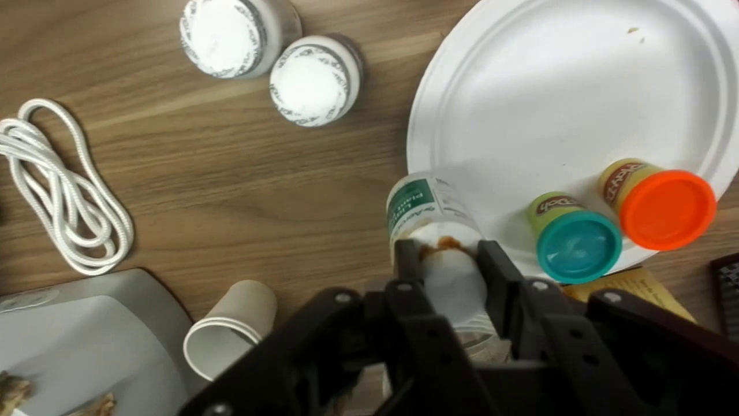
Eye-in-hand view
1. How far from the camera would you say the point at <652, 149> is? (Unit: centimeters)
Roughly 29.2 centimeters
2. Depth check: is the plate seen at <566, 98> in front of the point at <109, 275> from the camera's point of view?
Yes
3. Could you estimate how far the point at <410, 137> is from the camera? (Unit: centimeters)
Roughly 28.2 centimeters
